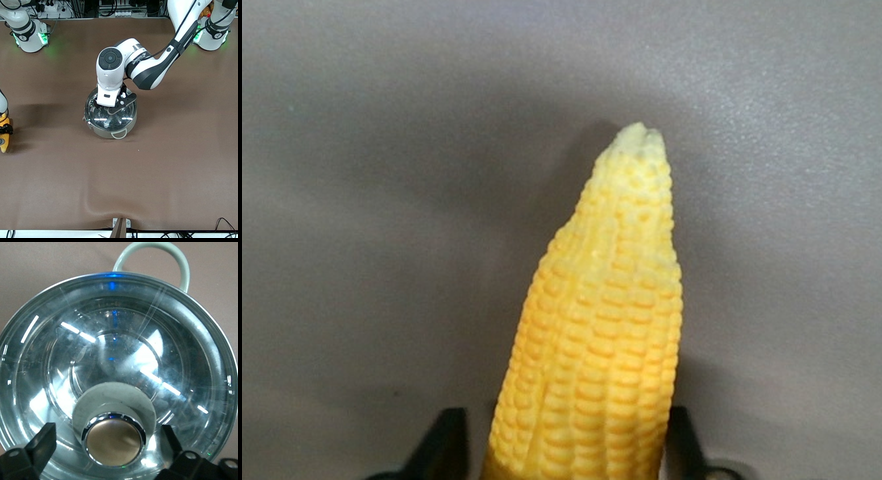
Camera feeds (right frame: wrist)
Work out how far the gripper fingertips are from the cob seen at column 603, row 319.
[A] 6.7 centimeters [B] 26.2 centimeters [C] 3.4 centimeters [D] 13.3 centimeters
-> [A] 6.7 centimeters
